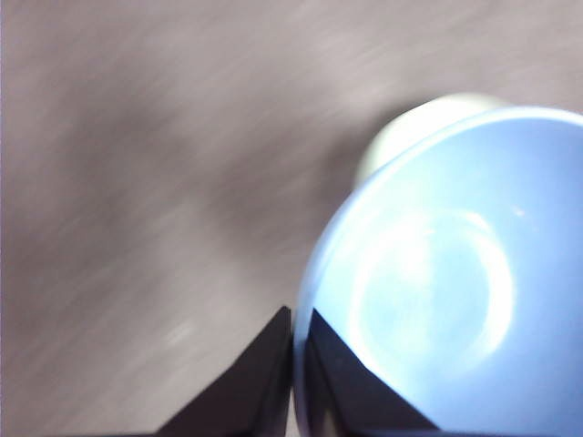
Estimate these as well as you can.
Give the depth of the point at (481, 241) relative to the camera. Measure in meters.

0.16

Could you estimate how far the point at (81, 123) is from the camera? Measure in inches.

11

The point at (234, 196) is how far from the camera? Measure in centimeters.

30

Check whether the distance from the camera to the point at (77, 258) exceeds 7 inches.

yes

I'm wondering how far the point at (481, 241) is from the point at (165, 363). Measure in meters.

0.20

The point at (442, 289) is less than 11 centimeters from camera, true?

no

